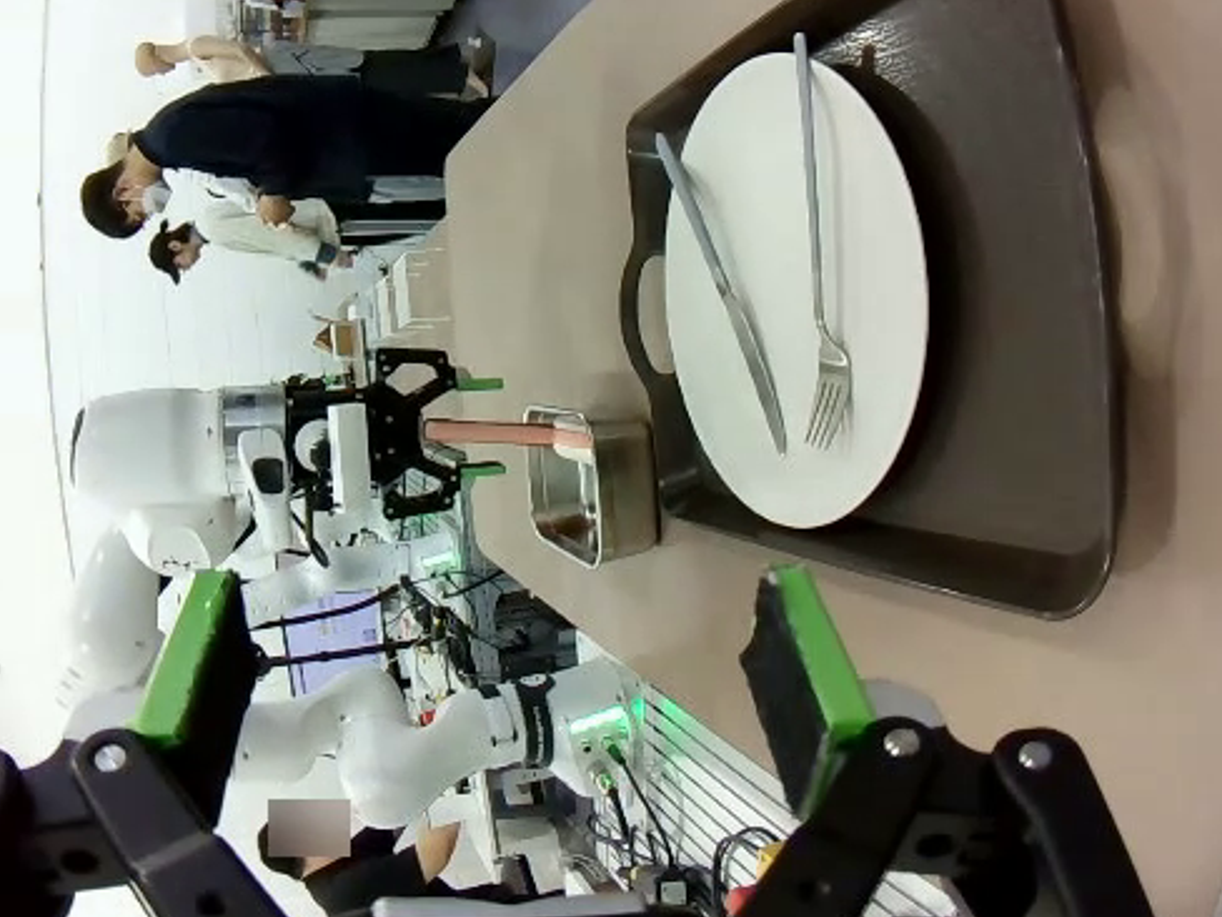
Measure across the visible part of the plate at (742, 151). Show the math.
Actual size ≈ 23.2 cm
Edge pixels: (797, 101), (797, 527)
Size in pixels = 527 − 101 = 426 px
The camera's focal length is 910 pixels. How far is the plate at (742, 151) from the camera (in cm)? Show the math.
Distance = focal length × actual size ÷ size in pixels = 910 × 23.2 ÷ 426 = 49.6 cm
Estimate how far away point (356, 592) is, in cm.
248.8
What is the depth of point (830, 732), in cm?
9.8
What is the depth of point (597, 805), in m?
1.304
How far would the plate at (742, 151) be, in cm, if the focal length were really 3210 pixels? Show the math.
Distance = focal length × actual size ÷ size in pixels = 3210 × 23.2 ÷ 426 = 174.8 cm
